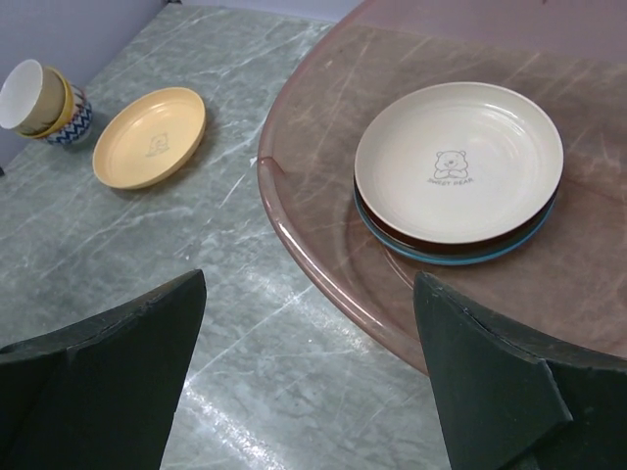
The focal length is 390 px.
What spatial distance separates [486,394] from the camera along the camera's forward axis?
0.084 m

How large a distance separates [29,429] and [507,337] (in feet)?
0.305

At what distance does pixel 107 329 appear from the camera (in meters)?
0.088

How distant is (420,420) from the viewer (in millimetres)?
331

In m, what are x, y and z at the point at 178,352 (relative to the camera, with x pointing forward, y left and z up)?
(0.122, 0.045, -0.038)

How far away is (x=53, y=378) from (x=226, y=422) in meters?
0.353

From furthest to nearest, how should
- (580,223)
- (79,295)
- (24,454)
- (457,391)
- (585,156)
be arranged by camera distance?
(79,295) > (585,156) > (580,223) > (457,391) > (24,454)

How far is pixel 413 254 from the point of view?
37.6cm

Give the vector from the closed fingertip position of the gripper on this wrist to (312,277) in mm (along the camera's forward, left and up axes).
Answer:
(100, 0, -10)

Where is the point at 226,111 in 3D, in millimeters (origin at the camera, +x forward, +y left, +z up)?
(610, 149, 193)

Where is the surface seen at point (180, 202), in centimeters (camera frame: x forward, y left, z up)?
(54.2, 19.8, 4.3)

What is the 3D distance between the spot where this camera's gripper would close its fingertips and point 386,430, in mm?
249

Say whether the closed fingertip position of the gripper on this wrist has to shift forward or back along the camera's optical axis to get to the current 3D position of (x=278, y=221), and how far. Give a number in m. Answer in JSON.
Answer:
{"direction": "forward", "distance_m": 0.127}

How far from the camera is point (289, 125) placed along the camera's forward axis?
33.8 cm

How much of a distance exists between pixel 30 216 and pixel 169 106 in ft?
0.958

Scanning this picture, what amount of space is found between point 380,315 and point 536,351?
0.497 feet

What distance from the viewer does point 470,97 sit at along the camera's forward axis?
42.0 cm

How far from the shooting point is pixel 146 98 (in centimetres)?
64.8

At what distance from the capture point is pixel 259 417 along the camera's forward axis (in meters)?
0.370

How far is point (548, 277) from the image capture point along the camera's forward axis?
14.01 inches

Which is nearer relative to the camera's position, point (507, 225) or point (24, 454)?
point (24, 454)

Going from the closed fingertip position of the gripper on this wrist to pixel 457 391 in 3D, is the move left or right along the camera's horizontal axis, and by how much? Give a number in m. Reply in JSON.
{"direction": "right", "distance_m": 0.042}

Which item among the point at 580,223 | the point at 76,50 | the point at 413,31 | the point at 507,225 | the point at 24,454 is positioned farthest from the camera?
the point at 76,50

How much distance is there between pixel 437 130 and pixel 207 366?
0.359 metres

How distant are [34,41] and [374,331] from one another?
872 mm

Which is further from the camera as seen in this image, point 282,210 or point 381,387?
point 381,387
